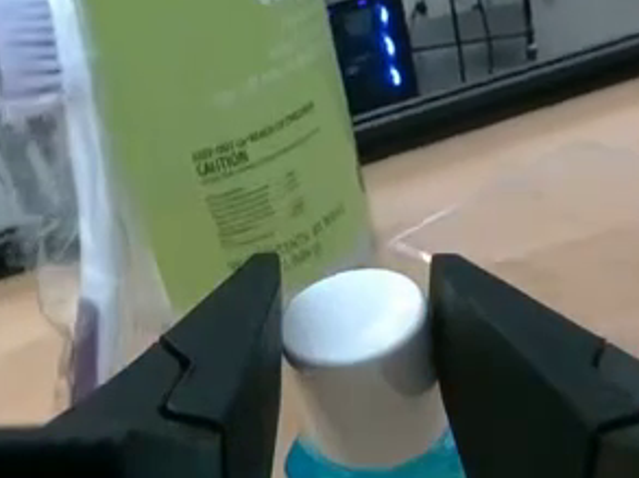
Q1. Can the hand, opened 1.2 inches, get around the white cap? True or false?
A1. true

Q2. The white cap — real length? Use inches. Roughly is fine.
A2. about 1 inch

